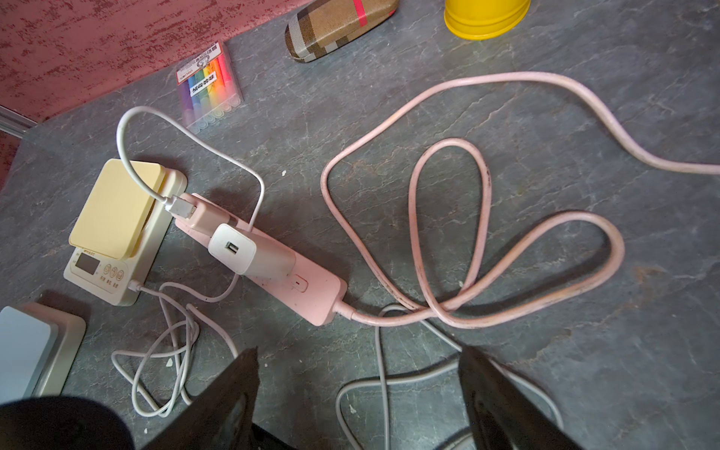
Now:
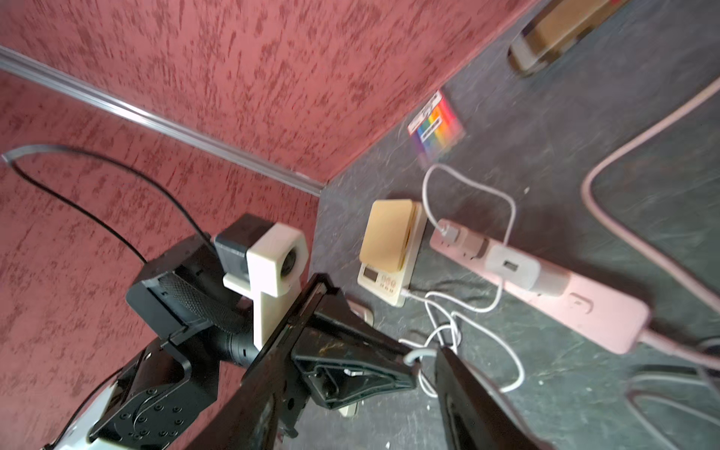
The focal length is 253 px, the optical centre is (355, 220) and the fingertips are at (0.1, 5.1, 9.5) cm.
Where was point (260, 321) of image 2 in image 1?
out of view
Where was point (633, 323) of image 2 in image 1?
[331, 296]
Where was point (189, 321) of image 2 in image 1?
out of view
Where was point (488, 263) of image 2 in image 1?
[211, 245]
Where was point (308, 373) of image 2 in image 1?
out of view
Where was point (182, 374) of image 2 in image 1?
out of view
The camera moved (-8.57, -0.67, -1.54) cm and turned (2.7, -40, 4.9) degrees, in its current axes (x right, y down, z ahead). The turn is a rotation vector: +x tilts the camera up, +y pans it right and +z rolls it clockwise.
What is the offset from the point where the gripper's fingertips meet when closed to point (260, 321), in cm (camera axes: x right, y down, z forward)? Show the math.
In image 1: out of view, so can't triangulate
Depth ≈ 17.0 cm
Right of the camera ≈ -6.4 cm
Down from the camera ≈ 6.4 cm
Offset = (right, down, depth) - fingertips = (-6.4, 6.4, 17.0) - (0.1, 5.1, 9.5) = (-6.5, 1.3, 7.5) cm
Would closing now pinch that exact spot? no
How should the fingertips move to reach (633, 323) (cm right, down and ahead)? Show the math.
In image 1: (331, 296)
Lens distortion: small
Without the rotation = (331, 296) rotated by (-2.7, 40, -4.9) degrees = (541, 322)
Shift in x = 541 - 633 = -92 px
Pixels from centre = 541 - 355 = 186 px
Depth = (focal length × move right - pixels from centre × move ahead) / shift = (253 × (-8.57) - 186 × (-1.54)) / (-92) = (-2168.21 - (-286.44)) / (-92) = -1881.77 / (-92) = 20.5 cm
Right of the camera ≈ 22.7 cm
Down from the camera ≈ 7.8 cm
Offset = (right, down, depth) - fingertips = (22.7, 7.8, 20.5) - (0.1, 5.1, 9.5) = (22.6, 2.7, 11.0) cm
Would closing now pinch that exact spot? no
